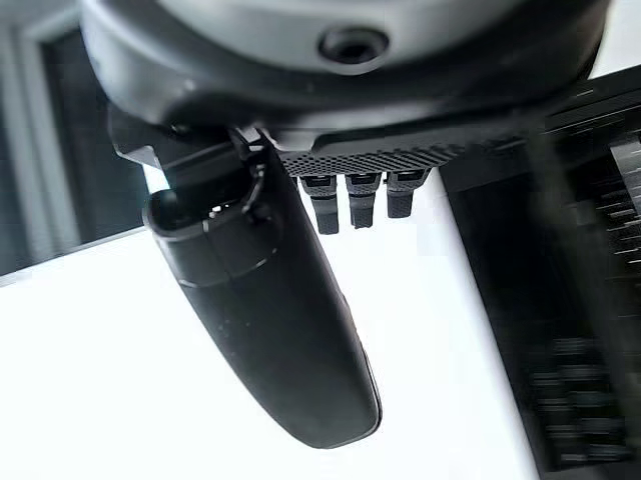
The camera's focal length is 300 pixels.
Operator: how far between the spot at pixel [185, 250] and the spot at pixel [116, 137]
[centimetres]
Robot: approx 2.3 cm
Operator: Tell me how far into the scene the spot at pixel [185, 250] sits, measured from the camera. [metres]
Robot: Around 0.056 m.
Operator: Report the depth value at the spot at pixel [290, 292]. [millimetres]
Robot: Depth: 65 mm.
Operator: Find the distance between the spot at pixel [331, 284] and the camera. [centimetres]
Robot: Its depth is about 7.2 cm.
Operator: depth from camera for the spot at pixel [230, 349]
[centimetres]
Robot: About 6.8 cm from the camera.
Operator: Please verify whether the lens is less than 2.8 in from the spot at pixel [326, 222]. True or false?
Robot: False
